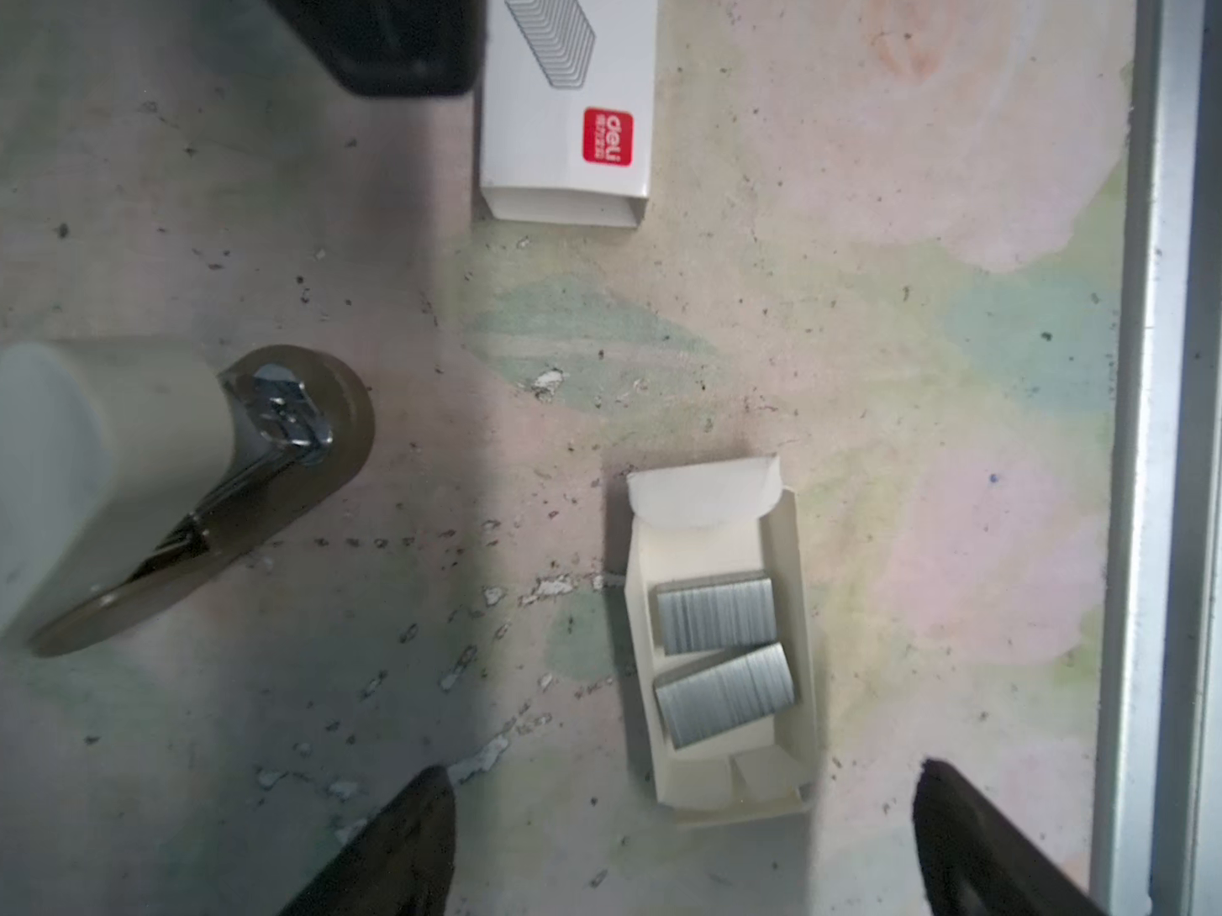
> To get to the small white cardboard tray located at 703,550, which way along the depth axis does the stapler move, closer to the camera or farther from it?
farther
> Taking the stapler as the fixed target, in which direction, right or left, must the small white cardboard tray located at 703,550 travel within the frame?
left
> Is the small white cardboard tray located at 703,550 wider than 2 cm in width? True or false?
true
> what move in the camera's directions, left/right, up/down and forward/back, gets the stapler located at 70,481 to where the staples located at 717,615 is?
8.5 cm right, 2.7 cm down and 4.2 cm forward
